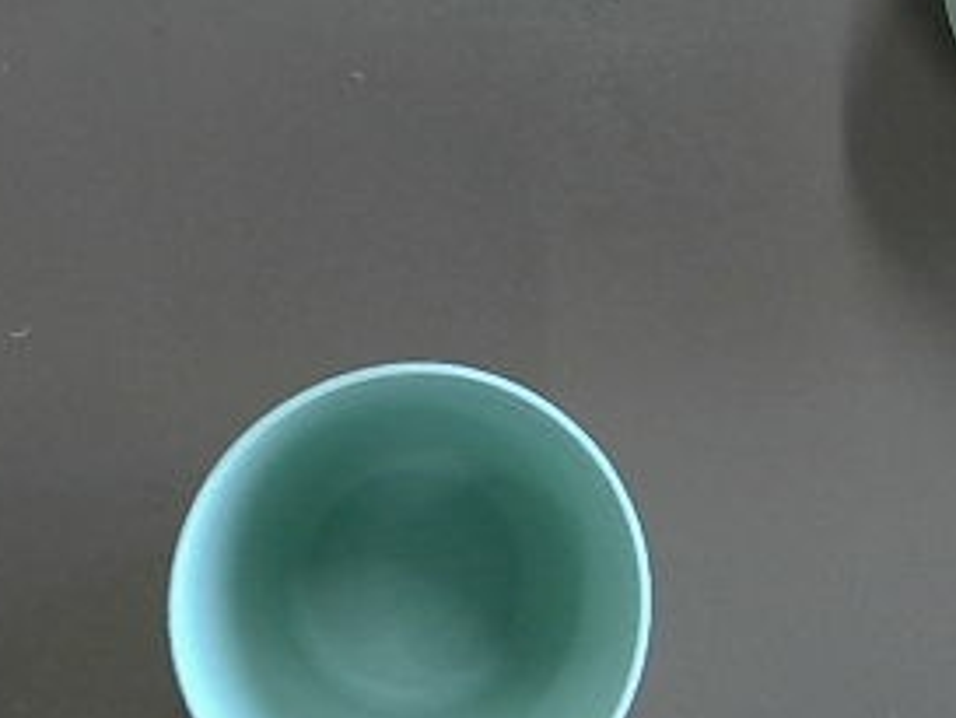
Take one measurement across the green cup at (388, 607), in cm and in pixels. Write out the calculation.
Physical span ≈ 7.7 cm
Edge pixels: (166, 607), (653, 607)
Span in pixels = 653 - 166 = 487 px
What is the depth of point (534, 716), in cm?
29.2
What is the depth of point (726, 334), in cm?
34.5
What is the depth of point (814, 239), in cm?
34.8
